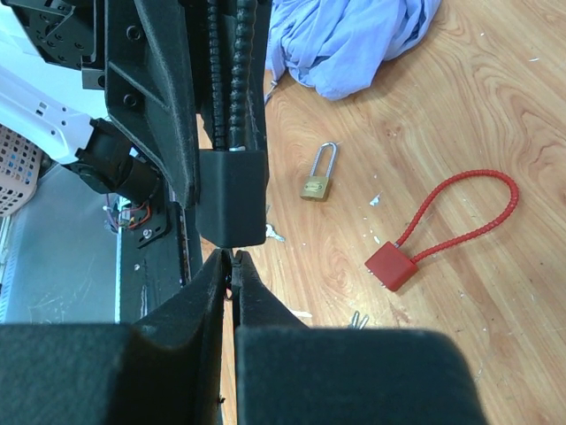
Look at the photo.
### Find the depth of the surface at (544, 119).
34.5 centimeters

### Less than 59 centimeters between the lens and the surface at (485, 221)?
yes

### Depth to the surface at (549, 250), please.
30.4 centimeters

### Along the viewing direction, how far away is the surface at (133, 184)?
55.2 centimeters

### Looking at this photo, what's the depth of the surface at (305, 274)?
40.2 centimeters

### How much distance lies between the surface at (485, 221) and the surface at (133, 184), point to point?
45.3 centimeters

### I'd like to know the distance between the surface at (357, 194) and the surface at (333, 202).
2.7 centimeters

